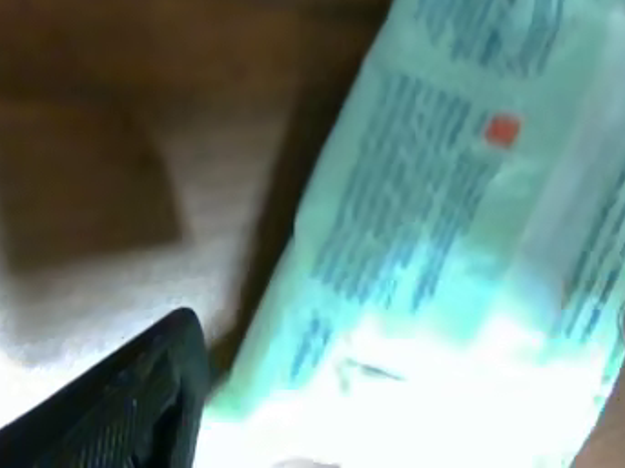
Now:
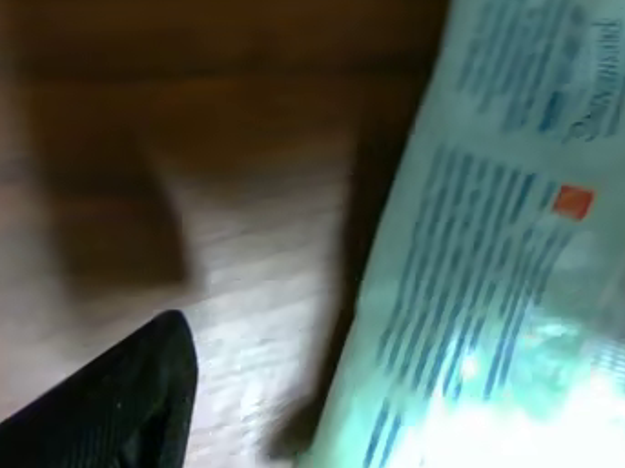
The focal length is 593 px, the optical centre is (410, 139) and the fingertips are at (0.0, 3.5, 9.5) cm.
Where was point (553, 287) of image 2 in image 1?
[484, 209]
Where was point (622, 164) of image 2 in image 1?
[546, 102]
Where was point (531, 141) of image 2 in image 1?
[472, 72]
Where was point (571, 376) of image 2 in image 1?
[490, 299]
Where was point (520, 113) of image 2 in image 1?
[466, 46]
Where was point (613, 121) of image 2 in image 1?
[541, 62]
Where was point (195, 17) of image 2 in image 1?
out of view
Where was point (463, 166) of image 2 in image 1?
[413, 88]
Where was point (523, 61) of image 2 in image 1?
[472, 0]
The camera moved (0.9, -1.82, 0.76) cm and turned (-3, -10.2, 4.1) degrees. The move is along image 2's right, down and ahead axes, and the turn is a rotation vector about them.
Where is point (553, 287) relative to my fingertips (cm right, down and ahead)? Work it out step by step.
Match in image 1: (484, 209)
Lens distortion: small
Without the rotation = (484, 209) rotated by (3, 10.2, -4.1) degrees = (598, 170)
Parallax in y = 170 - 287 = -117 px
Pixels from centre = 170 - 139 = 31 px
Depth = (focal length × move down - pixels from centre × move ahead) / parallax = (593 × (-1.82) - 31 × 0.76) / (-117) = (-1079.26 - 23.56) / (-117) = -1102.82 / (-117) = 9.4 cm
Right of the camera = (x - centre x) × depth / focal length = (553 - 410) × 9.4 / 593 = 2.3 cm
Down from the camera = (y - centre y) × depth / focal length = (287 - 139) × 9.4 / 593 = 2.3 cm
Offset = (right, down, depth) - fingertips = (2.3, 2.3, 9.4) - (0.0, 3.5, 9.5) = (2.3, -1.2, -0.1) cm
Between the fingers? maybe
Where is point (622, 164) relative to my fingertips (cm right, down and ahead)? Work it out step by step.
Match in image 1: (546, 102)
Lens distortion: small
Without the rotation = (546, 102) rotated by (3, 10.2, -4.1) degrees = (660, 53)
Parallax in y = 53 - 164 = -111 px
Pixels from centre = 53 - 139 = -86 px
Depth = (focal length × move down - pixels from centre × move ahead) / parallax = (593 × (-1.82) - (-86) × 0.76) / (-111) = (-1079.26 - (-65.36)) / (-111) = -1013.9 / (-111) = 9.1 cm
Right of the camera = (x - centre x) × depth / focal length = (622 - 410) × 9.1 / 593 = 3.3 cm
Down from the camera = (y - centre y) × depth / focal length = (164 - 139) × 9.1 / 593 = 0.4 cm
Offset = (right, down, depth) - fingertips = (3.3, 0.4, 9.1) - (0.0, 3.5, 9.5) = (3.3, -3.1, -0.4) cm
Between the fingers? no
